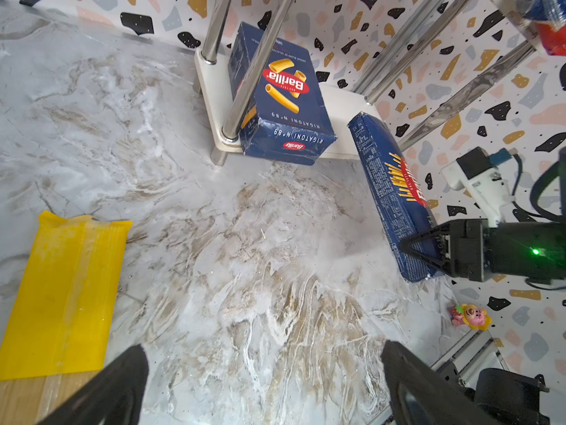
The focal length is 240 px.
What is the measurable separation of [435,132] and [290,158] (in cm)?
50.9

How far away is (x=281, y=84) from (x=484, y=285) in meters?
0.671

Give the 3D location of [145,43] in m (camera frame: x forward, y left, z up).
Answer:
(0.448, 0.265, 0.301)

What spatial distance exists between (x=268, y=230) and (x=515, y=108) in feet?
2.000

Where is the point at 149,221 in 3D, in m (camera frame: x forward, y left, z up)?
(0.317, 0.186, -0.012)

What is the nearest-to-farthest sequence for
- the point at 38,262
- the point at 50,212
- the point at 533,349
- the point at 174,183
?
the point at 38,262, the point at 50,212, the point at 174,183, the point at 533,349

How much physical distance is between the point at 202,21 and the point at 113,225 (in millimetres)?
448

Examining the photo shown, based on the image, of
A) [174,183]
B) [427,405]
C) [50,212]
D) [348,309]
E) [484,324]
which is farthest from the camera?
[484,324]

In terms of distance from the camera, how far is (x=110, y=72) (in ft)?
1.263

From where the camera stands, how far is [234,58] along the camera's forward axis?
402 mm

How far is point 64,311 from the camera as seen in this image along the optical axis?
216 millimetres

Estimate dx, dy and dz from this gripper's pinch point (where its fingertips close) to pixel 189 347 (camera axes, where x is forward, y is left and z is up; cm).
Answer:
(18.6, 10.9, -10.1)

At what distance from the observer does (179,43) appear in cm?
51.4

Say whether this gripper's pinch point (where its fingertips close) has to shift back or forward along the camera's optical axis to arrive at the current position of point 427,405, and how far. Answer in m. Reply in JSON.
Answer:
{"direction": "back", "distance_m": 0.022}

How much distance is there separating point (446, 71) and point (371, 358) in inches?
26.67

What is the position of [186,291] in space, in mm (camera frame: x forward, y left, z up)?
(304, 129, -98)

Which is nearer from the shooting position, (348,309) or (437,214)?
(348,309)

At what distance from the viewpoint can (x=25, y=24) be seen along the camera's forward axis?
345 millimetres

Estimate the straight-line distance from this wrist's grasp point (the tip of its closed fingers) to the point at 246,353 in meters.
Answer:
0.254

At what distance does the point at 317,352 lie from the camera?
0.365m

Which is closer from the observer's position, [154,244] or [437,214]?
[154,244]

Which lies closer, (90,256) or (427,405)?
(427,405)

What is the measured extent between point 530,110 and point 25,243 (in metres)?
0.899

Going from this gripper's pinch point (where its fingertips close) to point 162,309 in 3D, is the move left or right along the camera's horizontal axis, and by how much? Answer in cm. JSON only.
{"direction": "left", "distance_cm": 14.3}

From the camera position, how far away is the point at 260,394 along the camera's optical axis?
11.79 inches

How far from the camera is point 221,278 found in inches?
13.18

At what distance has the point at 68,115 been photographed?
12.63 inches
